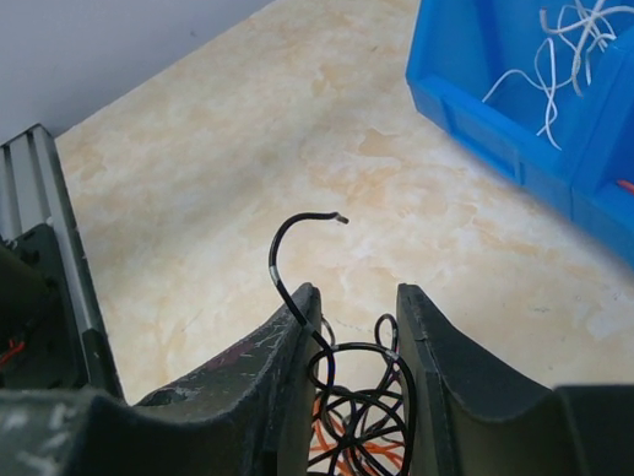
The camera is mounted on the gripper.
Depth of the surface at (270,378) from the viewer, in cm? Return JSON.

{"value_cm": 8.5}

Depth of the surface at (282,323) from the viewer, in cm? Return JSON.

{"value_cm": 11.3}

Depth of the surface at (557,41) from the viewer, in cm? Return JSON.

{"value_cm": 36.8}

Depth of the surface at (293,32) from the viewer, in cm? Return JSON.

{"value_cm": 57.6}

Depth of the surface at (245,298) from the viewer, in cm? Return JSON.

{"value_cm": 36.9}

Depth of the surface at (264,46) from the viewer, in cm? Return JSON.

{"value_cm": 58.3}

